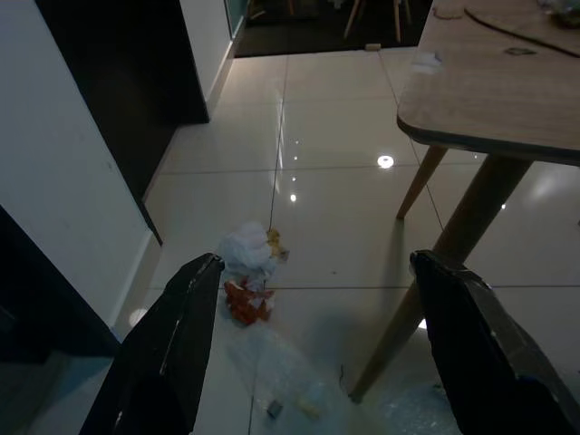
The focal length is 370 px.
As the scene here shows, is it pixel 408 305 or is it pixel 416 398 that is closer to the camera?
pixel 408 305

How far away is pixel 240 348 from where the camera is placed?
38.27 inches

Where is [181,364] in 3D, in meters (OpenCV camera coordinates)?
(-0.023, 0.030, 0.074)

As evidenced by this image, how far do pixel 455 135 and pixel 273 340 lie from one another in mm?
809

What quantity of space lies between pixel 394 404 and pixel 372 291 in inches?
12.41

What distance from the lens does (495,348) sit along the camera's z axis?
0.070m

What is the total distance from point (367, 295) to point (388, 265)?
13.1cm

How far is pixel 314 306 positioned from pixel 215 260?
98.1cm

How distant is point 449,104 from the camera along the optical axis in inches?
13.42

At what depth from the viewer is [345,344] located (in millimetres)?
962

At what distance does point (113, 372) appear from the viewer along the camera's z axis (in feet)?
0.218

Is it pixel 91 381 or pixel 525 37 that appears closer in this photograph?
pixel 525 37

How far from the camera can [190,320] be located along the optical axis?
0.081m

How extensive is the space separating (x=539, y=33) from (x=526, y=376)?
1.776 ft

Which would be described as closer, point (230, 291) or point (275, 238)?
point (230, 291)

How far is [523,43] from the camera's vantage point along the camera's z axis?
439mm

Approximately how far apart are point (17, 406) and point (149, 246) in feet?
1.647

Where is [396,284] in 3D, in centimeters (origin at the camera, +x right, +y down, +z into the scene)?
(29.1, 19.5, 108.9)

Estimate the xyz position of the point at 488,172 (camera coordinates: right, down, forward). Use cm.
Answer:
(23.4, -5.5, 45.2)

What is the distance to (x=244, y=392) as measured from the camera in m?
0.889

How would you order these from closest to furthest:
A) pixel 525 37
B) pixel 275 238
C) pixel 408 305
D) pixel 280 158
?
pixel 525 37
pixel 408 305
pixel 275 238
pixel 280 158

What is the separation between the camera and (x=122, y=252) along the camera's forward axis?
1.014 metres

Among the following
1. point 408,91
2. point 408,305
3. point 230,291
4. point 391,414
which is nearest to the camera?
point 408,91
